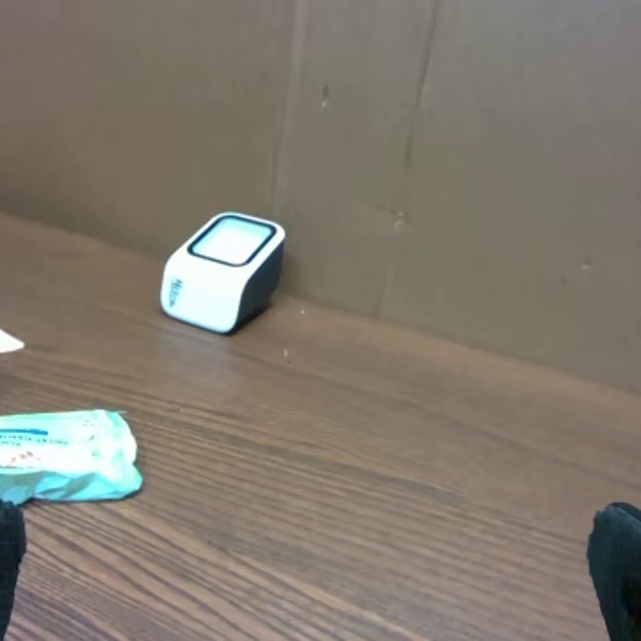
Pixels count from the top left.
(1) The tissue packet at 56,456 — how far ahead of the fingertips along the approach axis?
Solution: Roughly 8.1 in
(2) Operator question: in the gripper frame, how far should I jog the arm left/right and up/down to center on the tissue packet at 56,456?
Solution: Left by 6.2 in; down by 5.8 in
